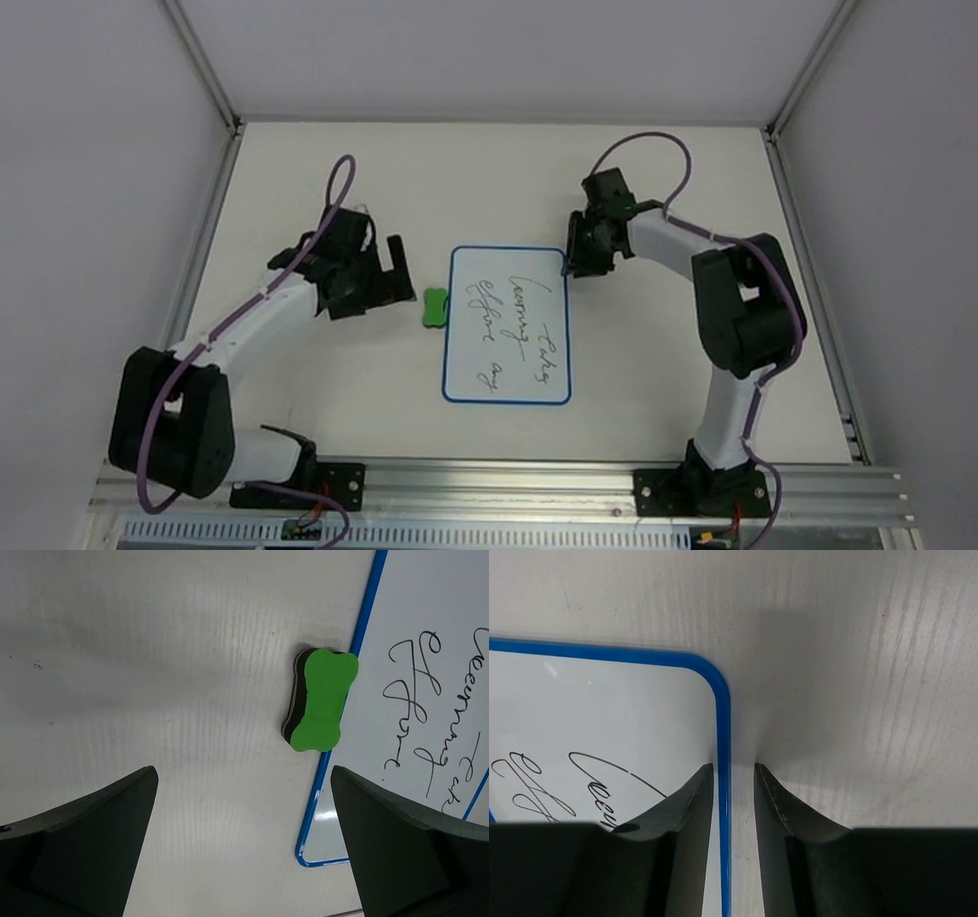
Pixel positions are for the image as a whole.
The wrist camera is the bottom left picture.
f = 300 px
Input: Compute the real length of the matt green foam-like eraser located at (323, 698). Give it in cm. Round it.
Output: approximately 7 centimetres
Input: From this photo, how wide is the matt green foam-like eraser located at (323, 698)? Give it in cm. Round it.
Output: approximately 4 centimetres
